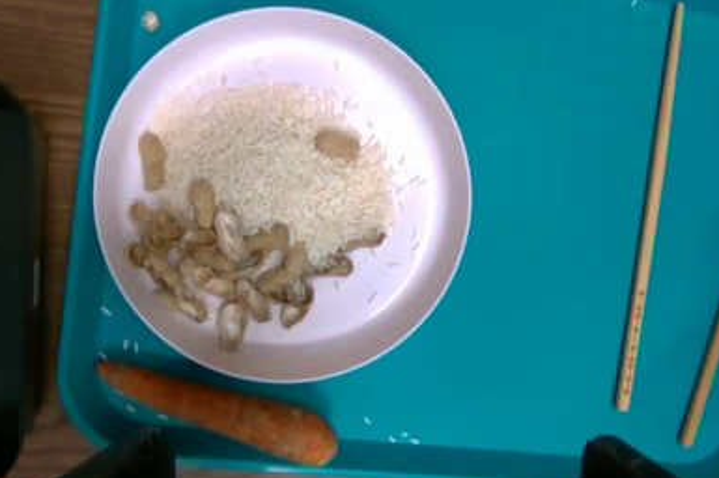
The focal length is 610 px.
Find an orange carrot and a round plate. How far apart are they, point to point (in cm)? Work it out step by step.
Orange carrot: pixel (279, 428), depth ~ 30.3 cm
Round plate: pixel (271, 45), depth ~ 30.3 cm
Difference across the image ~ 19.2 cm
Depth difference = 30.3 - 30.3 = 0.0 cm
Distance = sqrt(difference across the image**2 + depth difference**2) = sqrt(19.2**2 + 0.0**2) = 19.2 cm
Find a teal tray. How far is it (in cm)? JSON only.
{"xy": [523, 12], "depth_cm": 33.5}
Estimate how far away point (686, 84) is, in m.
0.357
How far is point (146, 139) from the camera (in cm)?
29.9
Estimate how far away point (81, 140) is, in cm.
30.4
